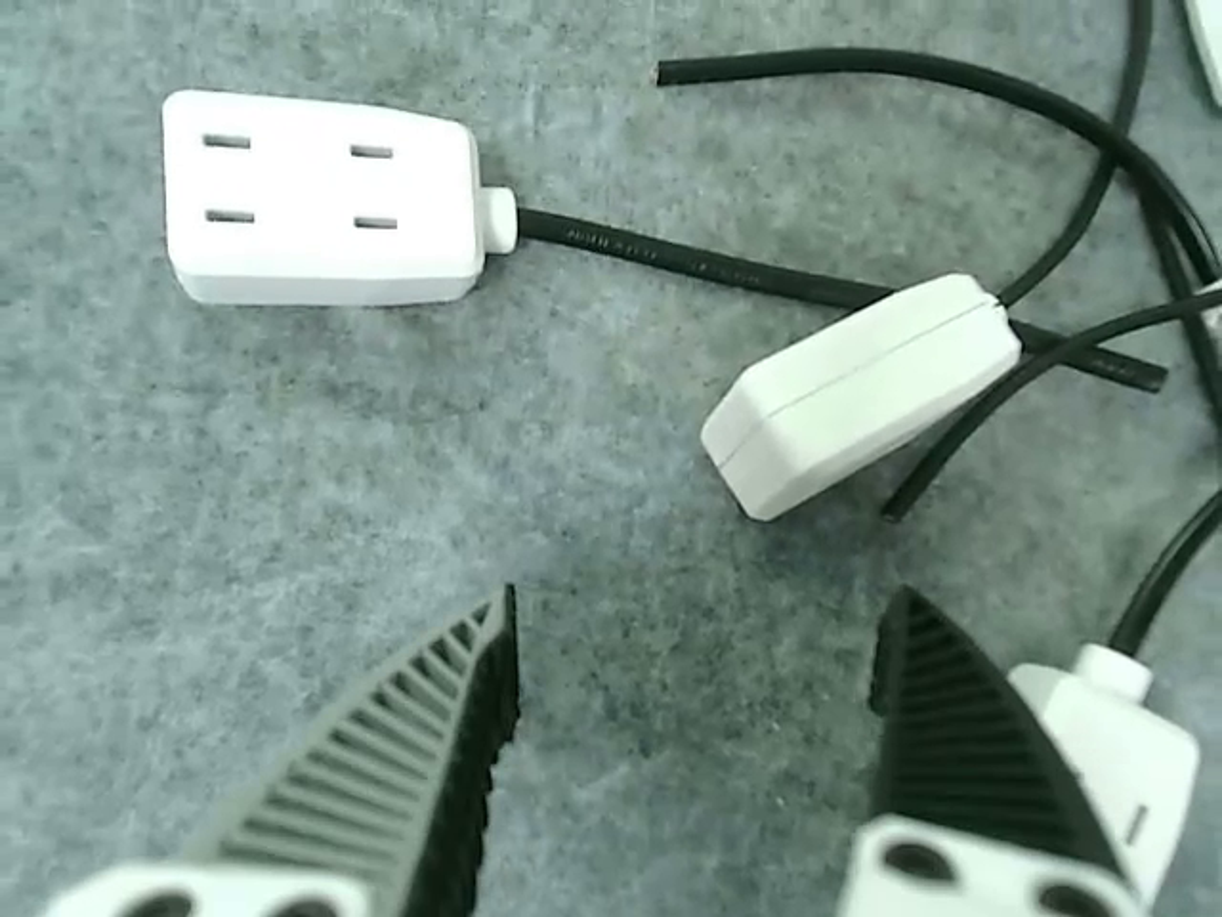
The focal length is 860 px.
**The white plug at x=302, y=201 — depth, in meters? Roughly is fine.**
0.14

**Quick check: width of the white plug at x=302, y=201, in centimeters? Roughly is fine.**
3

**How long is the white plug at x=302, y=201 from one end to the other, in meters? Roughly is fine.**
0.06

